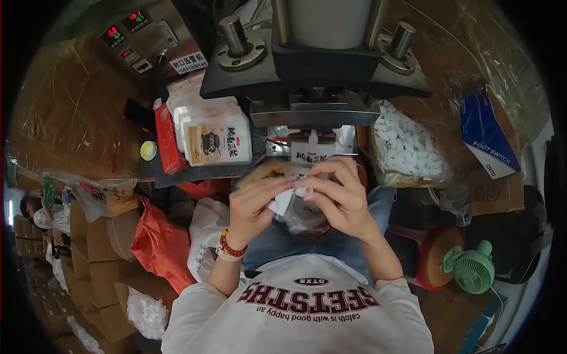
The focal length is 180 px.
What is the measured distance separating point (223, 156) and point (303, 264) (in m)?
0.312

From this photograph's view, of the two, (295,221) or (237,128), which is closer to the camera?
(237,128)

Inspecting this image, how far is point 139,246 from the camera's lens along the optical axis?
529 mm

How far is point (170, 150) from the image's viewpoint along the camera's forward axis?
0.403m

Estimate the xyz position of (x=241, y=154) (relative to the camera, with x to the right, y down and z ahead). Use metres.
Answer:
(-0.096, -0.067, 0.424)

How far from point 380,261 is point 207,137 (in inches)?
18.75

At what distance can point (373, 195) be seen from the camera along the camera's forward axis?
55.3 cm

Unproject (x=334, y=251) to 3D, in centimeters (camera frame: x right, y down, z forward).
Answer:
(16.1, 21.1, 51.2)

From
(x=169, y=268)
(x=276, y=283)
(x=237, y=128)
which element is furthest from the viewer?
(x=169, y=268)

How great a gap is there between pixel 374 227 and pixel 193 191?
0.638 m

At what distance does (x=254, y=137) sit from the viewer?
1.439ft

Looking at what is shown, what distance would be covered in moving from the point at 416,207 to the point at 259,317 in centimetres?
114.9

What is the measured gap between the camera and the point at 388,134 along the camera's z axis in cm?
36.8

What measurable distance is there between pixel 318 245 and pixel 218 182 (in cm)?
50.3

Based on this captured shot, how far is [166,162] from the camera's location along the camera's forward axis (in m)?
0.395

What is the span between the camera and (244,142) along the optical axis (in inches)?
16.35

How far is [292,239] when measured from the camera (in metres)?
0.547

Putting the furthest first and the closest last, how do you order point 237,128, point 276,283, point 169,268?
point 169,268 → point 237,128 → point 276,283

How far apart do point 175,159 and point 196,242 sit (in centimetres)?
32.2

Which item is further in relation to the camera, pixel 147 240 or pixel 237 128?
pixel 147 240

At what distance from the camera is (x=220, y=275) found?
32.3 cm

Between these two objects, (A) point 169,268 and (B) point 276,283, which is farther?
(A) point 169,268

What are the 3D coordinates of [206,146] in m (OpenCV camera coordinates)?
(-0.190, -0.093, 0.426)
